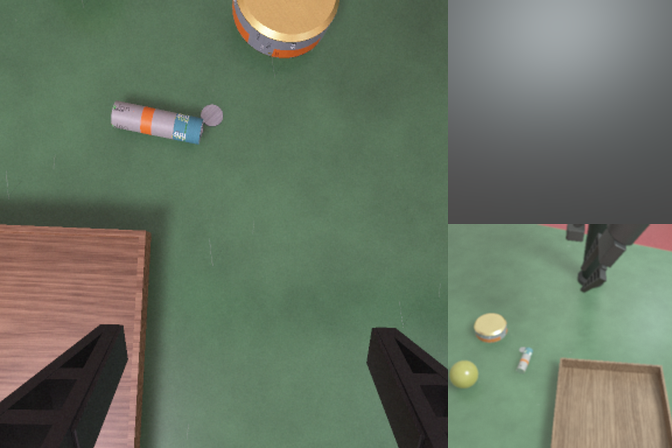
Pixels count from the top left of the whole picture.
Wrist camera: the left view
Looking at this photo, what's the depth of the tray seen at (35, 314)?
31.5 centimetres

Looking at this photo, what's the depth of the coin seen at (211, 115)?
33.7 centimetres

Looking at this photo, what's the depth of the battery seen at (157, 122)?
31.5 centimetres

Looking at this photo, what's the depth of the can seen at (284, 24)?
31.2 centimetres

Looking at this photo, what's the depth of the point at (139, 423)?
30.7 centimetres

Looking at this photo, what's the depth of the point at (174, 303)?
32.5 centimetres

